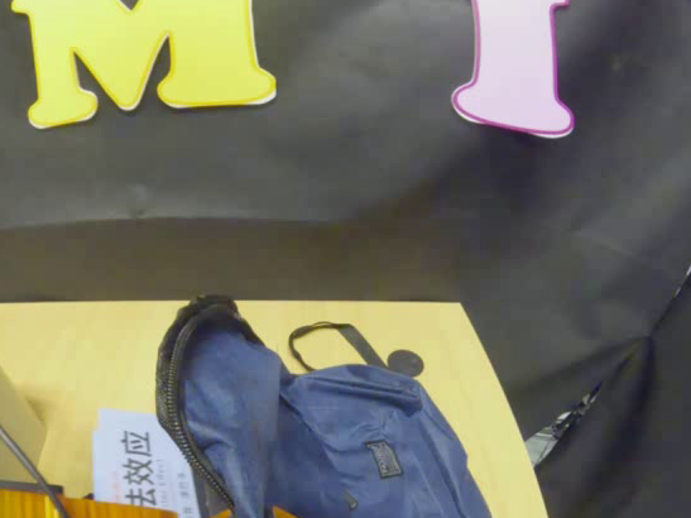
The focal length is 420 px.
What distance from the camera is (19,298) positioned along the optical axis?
54.0cm

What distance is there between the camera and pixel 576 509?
0.66m

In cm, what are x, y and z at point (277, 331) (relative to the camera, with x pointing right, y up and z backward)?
(-9.5, -11.5, -55.7)

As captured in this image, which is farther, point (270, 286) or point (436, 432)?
point (270, 286)

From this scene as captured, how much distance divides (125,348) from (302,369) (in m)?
0.25

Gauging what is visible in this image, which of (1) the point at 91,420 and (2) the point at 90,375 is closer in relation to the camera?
(1) the point at 91,420

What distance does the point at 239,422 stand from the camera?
0.467ft

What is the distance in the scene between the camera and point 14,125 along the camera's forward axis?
401mm

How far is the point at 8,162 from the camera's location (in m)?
0.42

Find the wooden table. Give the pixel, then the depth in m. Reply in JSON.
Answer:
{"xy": [81, 355], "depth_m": 0.466}

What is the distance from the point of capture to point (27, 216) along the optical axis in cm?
46.6

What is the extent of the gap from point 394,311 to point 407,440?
278mm

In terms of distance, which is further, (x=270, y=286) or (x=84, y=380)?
(x=270, y=286)

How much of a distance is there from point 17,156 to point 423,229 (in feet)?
1.91

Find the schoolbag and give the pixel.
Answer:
[383,469]

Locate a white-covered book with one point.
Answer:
(138,469)

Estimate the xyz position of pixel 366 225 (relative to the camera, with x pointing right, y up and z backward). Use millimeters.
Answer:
(29, 51, -542)

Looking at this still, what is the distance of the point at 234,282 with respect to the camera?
22.95 inches

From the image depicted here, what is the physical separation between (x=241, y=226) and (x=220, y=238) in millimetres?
37

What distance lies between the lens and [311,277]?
594mm
